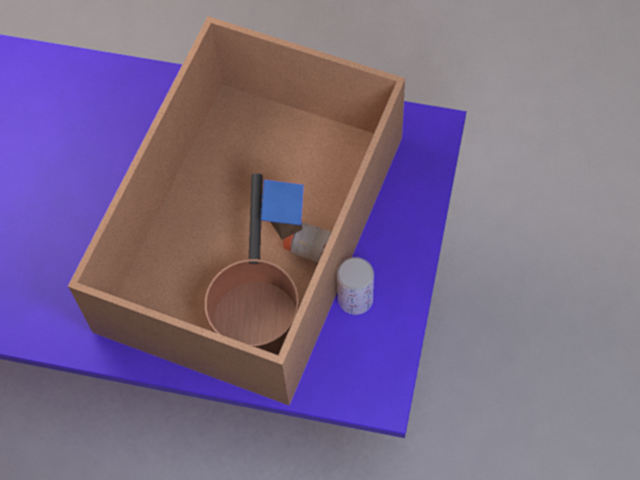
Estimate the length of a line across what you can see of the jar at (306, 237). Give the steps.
True span: about 6.0 cm
Endpoints: (300, 255), (311, 225)
Span in the image = sqrt((311 - 300)^2 + (255 - 225)^2) = 32 px
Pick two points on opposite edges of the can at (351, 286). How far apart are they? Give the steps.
True span: about 6.3 cm
Endpoints: (337, 286), (372, 286)
Span in the image = 372 - 337 = 35 px
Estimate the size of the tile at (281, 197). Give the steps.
True span: about 7.4 cm
Endpoints: (280, 222), (283, 182)
Span in the image = sqrt((283 - 280)^2 + (222 - 182)^2) = 40 px
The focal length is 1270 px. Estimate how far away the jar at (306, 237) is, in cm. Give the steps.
Depth = focal length * true span / span in the image = 1270 * 6.0 / 32 = 238.1 cm
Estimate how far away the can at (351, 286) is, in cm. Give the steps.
Depth = focal length * true span / span in the image = 1270 * 6.3 / 35 = 228.6 cm
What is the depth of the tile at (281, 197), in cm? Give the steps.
Depth = focal length * true span / span in the image = 1270 * 7.4 / 40 = 234.9 cm
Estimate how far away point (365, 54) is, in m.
3.382
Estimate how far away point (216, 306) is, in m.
2.388
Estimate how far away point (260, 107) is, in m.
2.580
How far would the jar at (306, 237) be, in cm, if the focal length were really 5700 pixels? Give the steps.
Depth = focal length * true span / span in the image = 5700 * 6.0 / 32 = 1068.8 cm
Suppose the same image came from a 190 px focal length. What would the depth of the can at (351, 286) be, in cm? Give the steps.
Depth = focal length * true span / span in the image = 190 * 6.3 / 35 = 34.2 cm
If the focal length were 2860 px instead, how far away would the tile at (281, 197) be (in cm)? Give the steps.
Depth = focal length * true span / span in the image = 2860 * 7.4 / 40 = 529.1 cm
